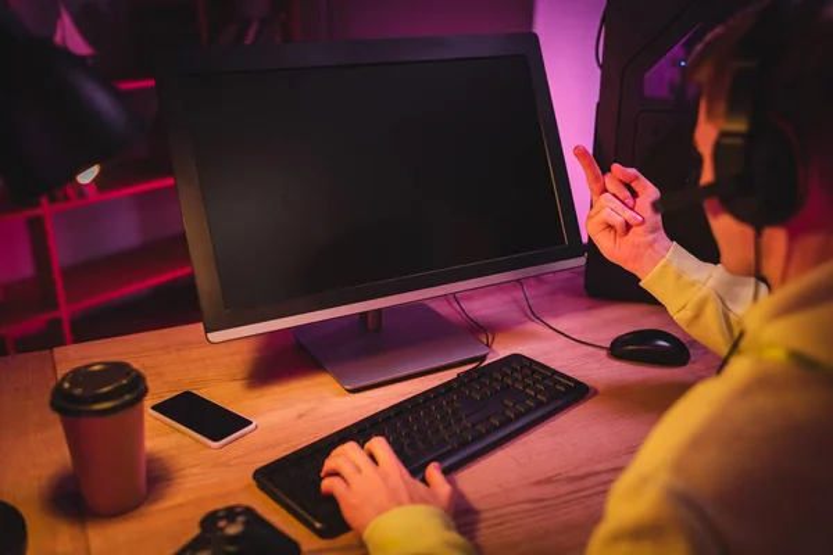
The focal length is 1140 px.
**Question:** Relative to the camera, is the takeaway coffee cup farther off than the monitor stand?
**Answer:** no

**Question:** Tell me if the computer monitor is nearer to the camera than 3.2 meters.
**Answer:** yes

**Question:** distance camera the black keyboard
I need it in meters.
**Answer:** around 1.23 meters

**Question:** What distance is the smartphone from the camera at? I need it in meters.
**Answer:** around 1.27 meters

